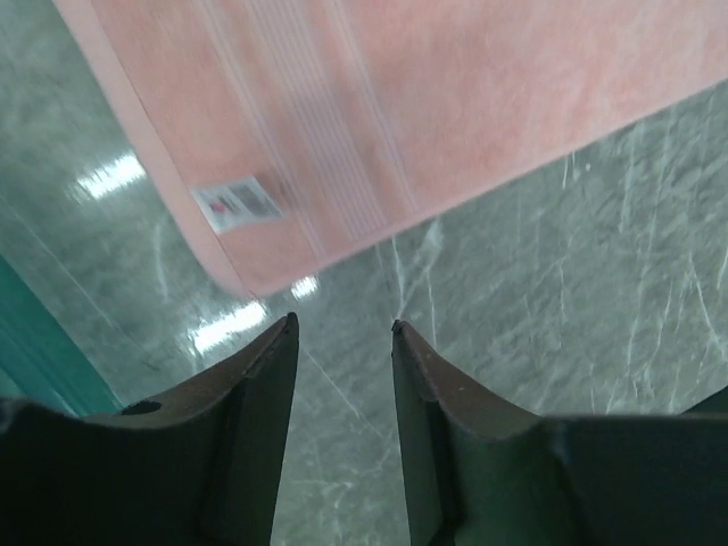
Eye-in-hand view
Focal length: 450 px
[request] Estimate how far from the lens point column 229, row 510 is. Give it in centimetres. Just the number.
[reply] 7.7
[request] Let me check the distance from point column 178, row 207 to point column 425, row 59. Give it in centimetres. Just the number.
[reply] 16.8
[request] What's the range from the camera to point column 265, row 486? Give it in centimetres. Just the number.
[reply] 10.5
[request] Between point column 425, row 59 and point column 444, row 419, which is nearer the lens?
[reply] point column 444, row 419
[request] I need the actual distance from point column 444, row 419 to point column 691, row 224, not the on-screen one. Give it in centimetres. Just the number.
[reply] 36.7
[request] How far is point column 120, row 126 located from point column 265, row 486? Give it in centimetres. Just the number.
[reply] 21.0
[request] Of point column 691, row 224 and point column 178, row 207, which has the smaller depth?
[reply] point column 178, row 207
